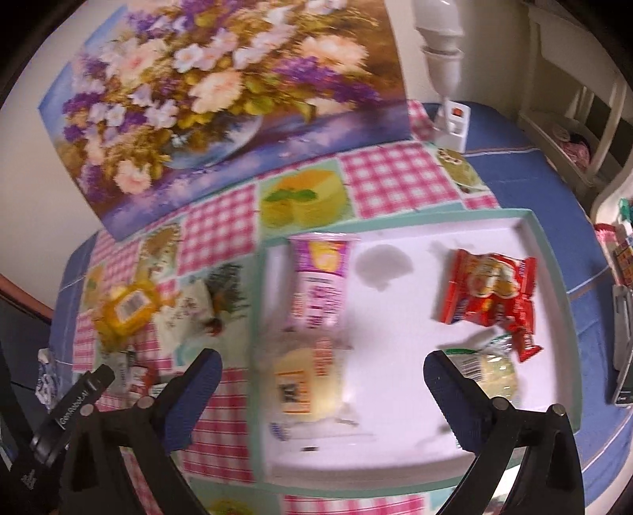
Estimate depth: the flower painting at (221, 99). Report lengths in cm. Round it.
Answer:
23 cm
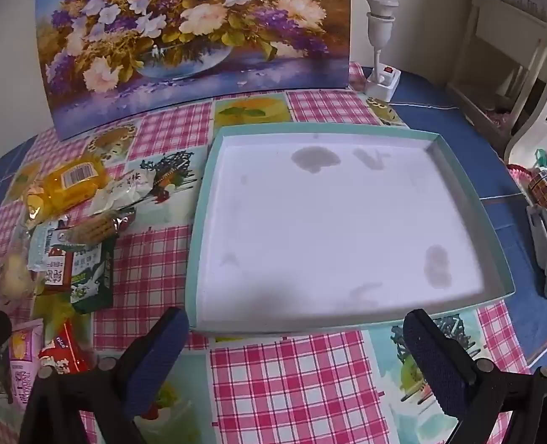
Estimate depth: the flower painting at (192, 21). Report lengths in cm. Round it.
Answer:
30 cm
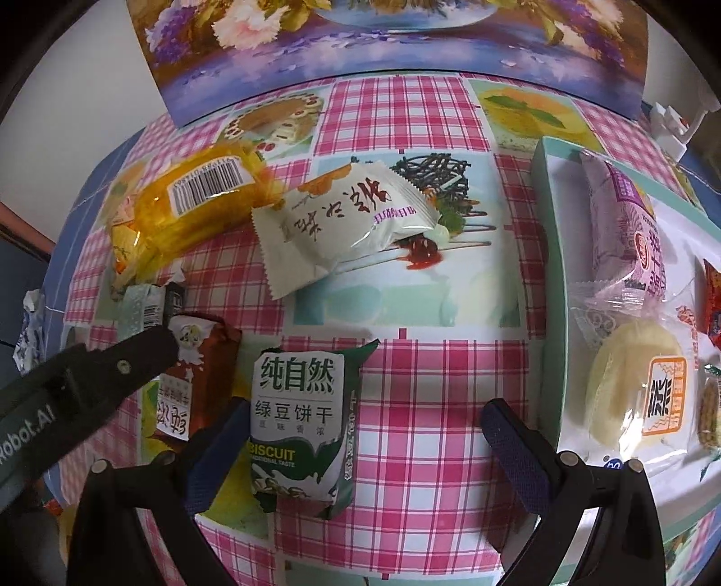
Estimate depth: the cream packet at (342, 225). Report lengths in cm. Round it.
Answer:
12 cm
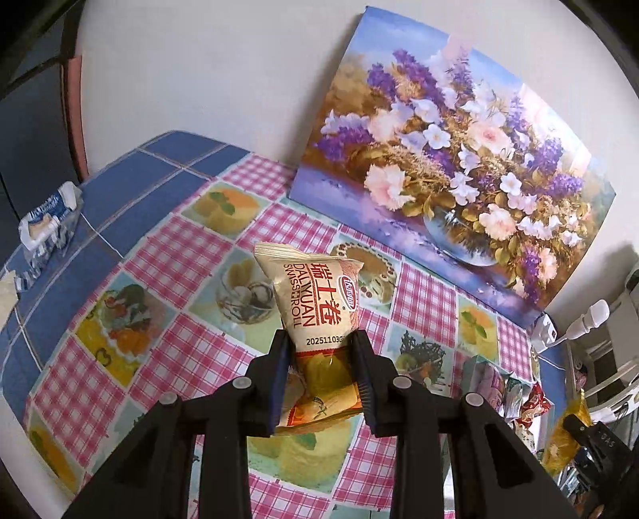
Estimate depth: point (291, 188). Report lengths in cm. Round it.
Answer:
41 cm
